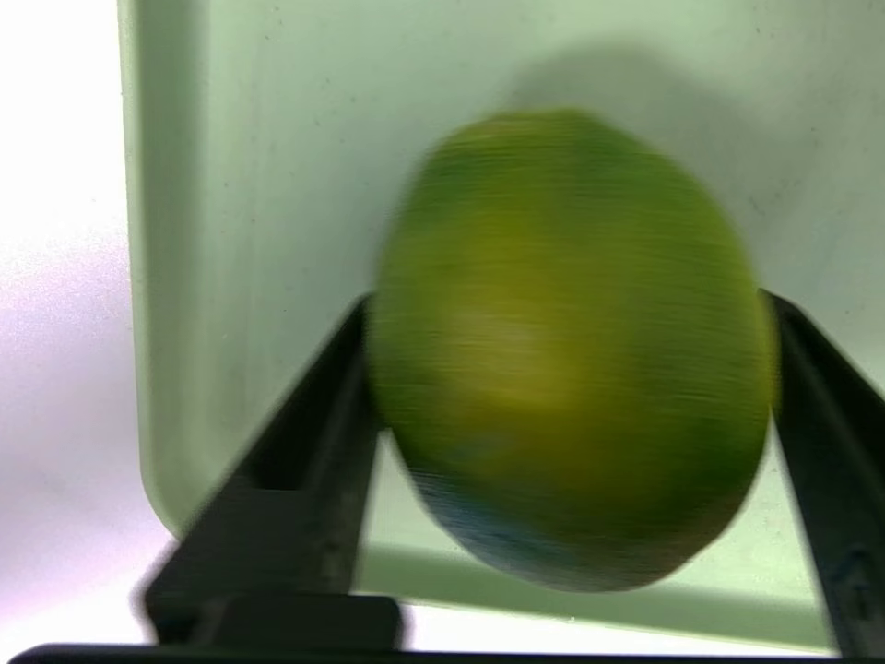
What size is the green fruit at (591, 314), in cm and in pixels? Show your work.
Real size ≈ 6.6 cm
Edges: (472, 553), (669, 160)
Apparent size = √((669 - 472)² + (553 - 160)²) = 440 px
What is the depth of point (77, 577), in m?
0.17
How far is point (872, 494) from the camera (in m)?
0.07
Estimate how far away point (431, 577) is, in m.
0.18
